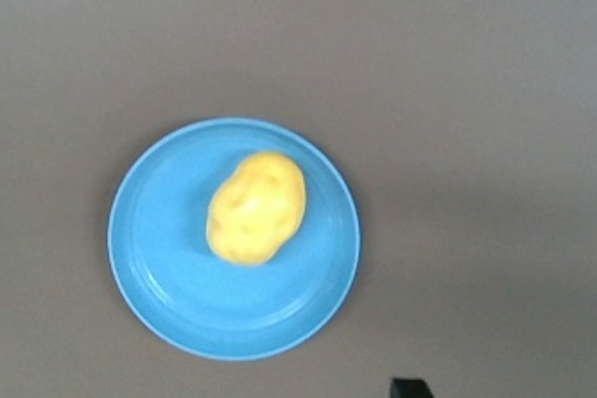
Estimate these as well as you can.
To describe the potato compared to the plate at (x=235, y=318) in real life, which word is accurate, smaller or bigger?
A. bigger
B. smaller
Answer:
B.
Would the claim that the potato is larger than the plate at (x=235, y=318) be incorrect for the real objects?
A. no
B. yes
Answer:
B.
